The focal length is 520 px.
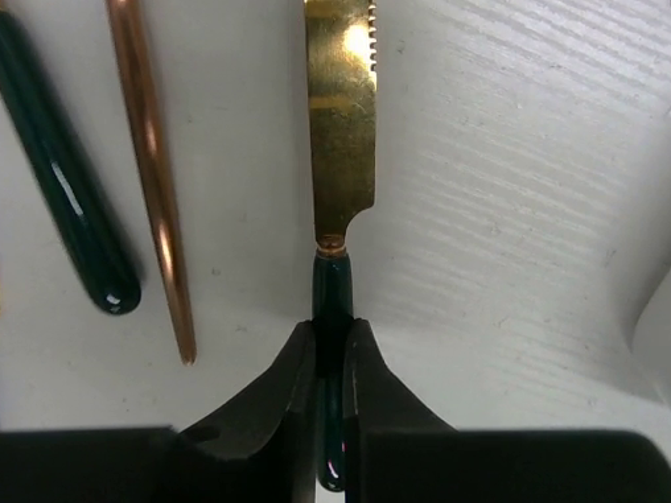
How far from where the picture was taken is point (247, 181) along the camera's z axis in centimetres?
14.8

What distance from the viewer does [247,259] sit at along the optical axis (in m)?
0.157

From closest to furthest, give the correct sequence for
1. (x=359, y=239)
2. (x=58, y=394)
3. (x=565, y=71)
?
(x=565, y=71)
(x=359, y=239)
(x=58, y=394)

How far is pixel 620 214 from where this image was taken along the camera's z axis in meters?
0.141

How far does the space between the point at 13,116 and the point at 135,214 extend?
39 mm

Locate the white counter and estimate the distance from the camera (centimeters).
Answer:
(526, 116), 13.5 centimeters

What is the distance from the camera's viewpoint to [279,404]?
3.43 inches

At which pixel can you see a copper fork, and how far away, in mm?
(148, 155), 144 mm

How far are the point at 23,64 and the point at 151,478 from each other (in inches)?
5.54

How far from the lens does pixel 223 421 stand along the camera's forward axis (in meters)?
0.079

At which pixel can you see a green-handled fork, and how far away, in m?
[54,169], 0.144 m

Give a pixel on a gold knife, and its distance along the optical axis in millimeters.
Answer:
[340,90], 132 millimeters

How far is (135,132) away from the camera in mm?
143

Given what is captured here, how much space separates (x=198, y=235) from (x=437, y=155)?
7.3 cm

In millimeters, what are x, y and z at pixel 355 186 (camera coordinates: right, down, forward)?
(6, -17, 141)

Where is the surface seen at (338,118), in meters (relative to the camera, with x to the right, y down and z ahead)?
(0.001, -0.034, 0.134)

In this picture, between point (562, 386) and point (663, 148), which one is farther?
point (562, 386)

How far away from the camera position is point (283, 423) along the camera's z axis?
3.09 inches

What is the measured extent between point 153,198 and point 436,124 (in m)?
0.081

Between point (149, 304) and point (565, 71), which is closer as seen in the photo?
point (565, 71)

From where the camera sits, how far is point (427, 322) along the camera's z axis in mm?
158
